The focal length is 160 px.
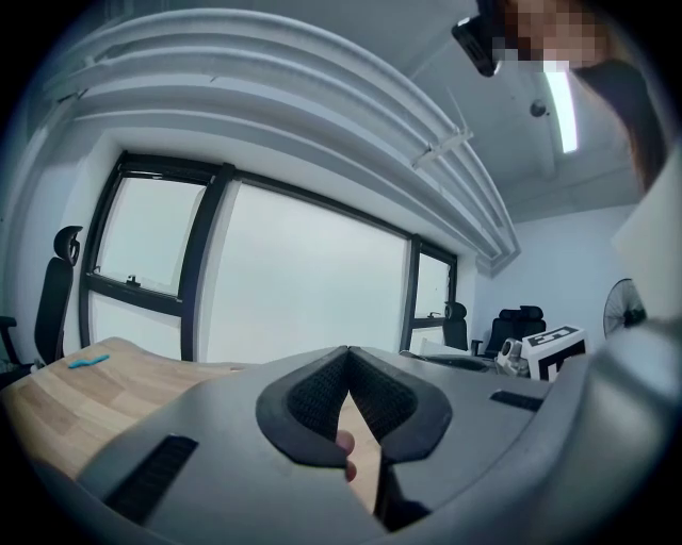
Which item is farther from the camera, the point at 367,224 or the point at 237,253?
the point at 367,224

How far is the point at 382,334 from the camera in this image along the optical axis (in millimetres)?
1343

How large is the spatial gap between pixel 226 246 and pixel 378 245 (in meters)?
1.150

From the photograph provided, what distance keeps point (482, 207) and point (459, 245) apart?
49.4cm

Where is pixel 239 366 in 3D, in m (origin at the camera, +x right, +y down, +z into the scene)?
(-0.433, 0.403, 0.544)

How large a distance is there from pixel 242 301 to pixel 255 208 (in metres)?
0.607

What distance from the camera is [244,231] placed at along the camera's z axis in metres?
0.906

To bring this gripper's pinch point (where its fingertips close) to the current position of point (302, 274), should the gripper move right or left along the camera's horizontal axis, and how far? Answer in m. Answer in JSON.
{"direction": "left", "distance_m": 0.282}

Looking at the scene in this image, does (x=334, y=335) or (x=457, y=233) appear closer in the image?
(x=334, y=335)

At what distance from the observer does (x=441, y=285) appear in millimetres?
1763

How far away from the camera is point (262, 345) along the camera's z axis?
0.918 m

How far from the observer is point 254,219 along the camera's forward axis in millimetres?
935

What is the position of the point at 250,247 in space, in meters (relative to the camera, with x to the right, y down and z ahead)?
(-0.576, -0.145, 0.923)

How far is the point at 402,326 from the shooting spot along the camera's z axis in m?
1.400

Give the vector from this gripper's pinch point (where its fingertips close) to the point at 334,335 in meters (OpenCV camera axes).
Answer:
(-0.073, 0.433, 1.031)

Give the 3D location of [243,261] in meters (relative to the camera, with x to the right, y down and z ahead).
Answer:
(-0.613, -0.057, 0.899)

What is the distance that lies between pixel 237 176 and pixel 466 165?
4.775 feet

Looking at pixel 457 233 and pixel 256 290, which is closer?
pixel 256 290

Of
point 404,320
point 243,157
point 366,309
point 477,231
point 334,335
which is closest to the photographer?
point 243,157

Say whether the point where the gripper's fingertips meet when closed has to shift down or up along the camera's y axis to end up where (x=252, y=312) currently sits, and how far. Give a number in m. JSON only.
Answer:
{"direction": "down", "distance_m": 0.208}

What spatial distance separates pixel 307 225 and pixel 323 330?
761 millimetres

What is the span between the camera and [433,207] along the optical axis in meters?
1.275

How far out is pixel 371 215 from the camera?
128.0cm

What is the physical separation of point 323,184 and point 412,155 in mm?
587

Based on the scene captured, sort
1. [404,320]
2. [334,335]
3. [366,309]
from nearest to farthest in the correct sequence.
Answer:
1. [334,335]
2. [366,309]
3. [404,320]

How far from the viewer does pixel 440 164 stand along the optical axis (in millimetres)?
823

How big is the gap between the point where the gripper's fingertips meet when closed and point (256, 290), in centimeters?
98.5
